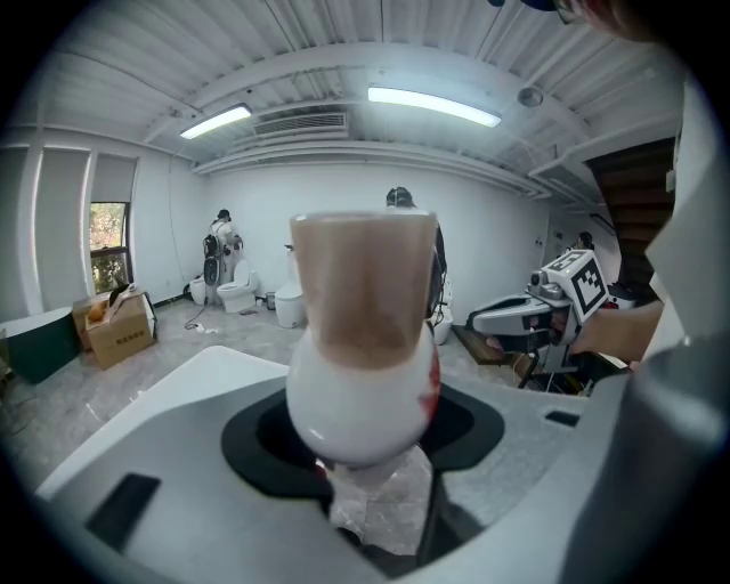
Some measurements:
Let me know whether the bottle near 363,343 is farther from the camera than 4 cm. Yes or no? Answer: yes
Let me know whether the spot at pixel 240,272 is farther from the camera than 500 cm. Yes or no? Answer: no
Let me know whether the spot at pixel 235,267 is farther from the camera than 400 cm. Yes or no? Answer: no
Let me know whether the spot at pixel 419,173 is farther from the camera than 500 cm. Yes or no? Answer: no
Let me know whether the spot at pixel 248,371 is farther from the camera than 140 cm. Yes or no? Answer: no
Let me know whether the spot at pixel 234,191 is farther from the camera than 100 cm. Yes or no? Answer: yes
